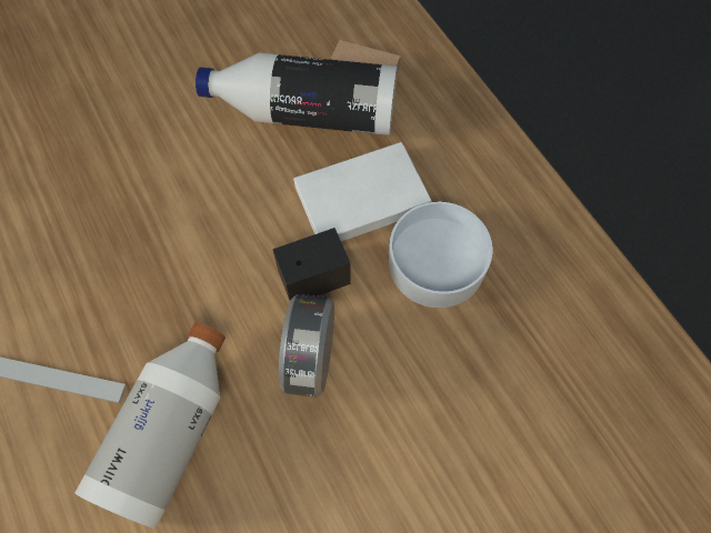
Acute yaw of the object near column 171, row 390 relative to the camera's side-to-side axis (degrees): 68 deg
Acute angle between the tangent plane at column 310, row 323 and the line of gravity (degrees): 83 deg
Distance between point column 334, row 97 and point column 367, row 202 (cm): 10.9cm
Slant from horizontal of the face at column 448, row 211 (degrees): 89 deg
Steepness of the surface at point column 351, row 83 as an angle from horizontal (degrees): 17 deg
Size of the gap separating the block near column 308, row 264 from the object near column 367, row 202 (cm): 0.7cm
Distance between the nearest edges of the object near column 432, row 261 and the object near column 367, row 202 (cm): 0.9cm
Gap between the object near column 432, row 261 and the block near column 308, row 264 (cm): 3.9cm
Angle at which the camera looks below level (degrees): 65 deg
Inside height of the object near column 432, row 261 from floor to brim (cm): 2.8cm
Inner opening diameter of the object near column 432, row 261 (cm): 9.0cm
